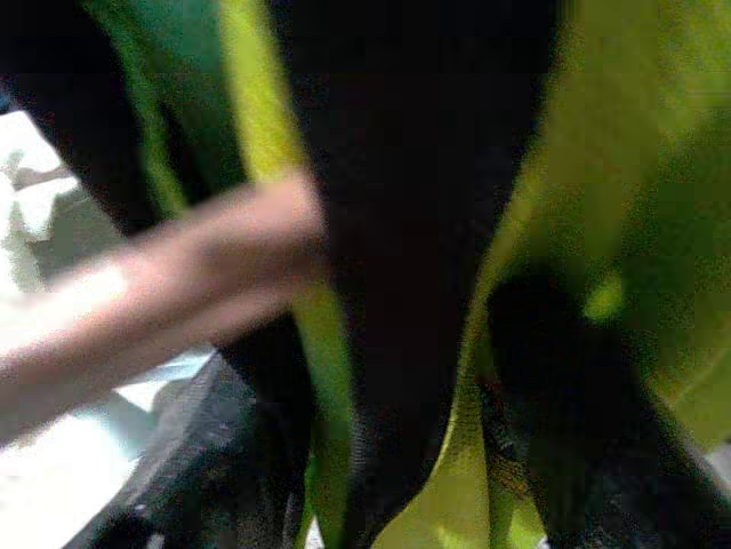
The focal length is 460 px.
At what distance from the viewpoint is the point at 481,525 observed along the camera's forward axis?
0.11 m

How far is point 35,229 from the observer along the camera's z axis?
0.30 metres

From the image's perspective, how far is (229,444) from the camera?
0.06 m

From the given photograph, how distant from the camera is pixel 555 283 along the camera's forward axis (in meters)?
0.08

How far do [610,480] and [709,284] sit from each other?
3.8 centimetres

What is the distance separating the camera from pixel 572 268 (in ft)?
0.27

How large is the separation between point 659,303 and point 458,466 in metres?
0.05

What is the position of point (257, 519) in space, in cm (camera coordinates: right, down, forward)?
(-1.5, 3.4, 6.3)

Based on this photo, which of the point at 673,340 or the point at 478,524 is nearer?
the point at 673,340

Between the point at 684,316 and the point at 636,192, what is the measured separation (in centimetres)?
2.3

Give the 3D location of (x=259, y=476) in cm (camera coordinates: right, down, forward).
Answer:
(-1.4, 2.7, 6.0)

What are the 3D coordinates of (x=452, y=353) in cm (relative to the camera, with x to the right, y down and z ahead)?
(1.3, 1.2, 6.7)

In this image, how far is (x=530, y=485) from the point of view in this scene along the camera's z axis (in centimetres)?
7.0

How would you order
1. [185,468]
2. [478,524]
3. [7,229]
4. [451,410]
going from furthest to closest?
[7,229], [478,524], [451,410], [185,468]

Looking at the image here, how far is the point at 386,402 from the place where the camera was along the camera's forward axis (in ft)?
0.22

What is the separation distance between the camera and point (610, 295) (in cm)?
8.1

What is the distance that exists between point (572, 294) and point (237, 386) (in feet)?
0.20

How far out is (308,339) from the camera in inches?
2.47

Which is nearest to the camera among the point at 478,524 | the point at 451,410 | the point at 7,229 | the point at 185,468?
the point at 185,468

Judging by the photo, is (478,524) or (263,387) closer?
(263,387)

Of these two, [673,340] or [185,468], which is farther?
[673,340]
